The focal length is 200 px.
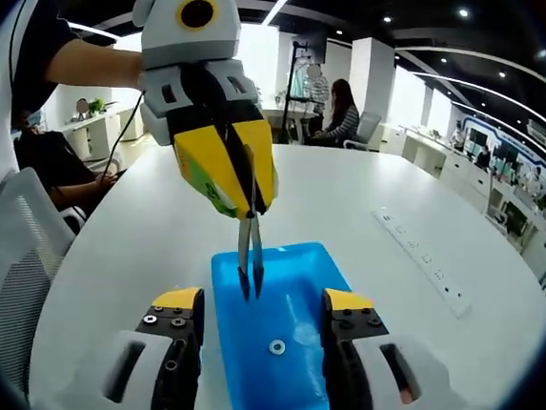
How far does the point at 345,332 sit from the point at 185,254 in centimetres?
23.5

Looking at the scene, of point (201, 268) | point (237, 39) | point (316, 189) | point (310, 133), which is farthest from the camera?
point (310, 133)

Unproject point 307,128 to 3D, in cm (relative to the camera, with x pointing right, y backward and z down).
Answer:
(41.0, -223.2, -90.1)

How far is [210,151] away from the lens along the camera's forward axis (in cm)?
8.7

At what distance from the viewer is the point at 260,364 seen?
5.53 inches

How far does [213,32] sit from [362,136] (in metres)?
2.222

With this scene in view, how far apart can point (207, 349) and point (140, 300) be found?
0.096 metres

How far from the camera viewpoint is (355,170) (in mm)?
595

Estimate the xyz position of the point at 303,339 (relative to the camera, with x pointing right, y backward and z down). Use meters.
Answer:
(0.032, -0.167, 0.134)

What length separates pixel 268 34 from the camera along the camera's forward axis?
3.012 m

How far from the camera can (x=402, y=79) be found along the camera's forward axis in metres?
3.288

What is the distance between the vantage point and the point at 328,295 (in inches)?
3.82

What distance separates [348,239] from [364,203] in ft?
0.487

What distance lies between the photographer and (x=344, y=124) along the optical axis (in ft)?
5.959

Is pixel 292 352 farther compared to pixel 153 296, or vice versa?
pixel 153 296

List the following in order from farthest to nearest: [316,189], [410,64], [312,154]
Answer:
[410,64]
[312,154]
[316,189]

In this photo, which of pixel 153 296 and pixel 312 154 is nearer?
pixel 153 296

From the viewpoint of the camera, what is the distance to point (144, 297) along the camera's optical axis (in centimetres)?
17.8

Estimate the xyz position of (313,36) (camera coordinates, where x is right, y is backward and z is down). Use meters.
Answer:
(0.375, -1.292, -1.478)

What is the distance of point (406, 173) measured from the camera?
0.669m

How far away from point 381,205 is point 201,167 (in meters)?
0.439
